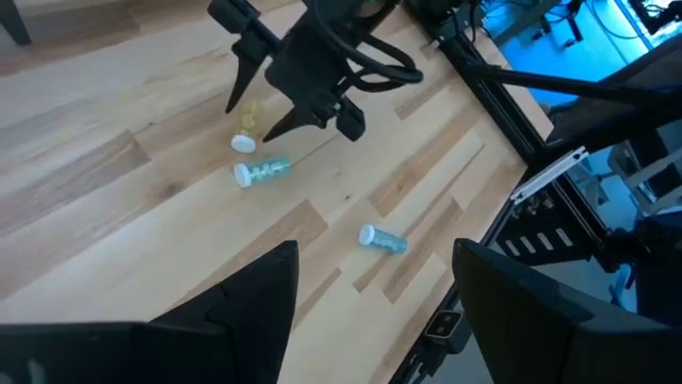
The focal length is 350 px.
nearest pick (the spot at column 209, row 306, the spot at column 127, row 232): spot at column 209, row 306
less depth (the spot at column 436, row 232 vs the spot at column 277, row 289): spot at column 277, row 289
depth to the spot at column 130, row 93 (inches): 14.5
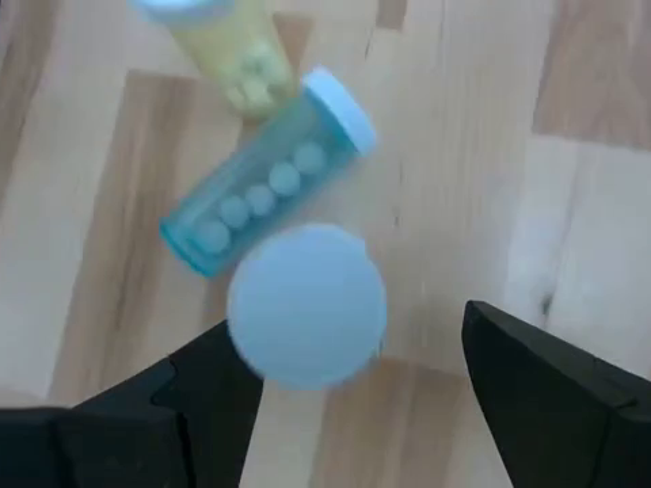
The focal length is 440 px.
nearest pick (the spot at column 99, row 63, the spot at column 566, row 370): spot at column 566, row 370
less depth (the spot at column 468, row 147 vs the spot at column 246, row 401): spot at column 246, row 401
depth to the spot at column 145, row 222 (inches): 5.6
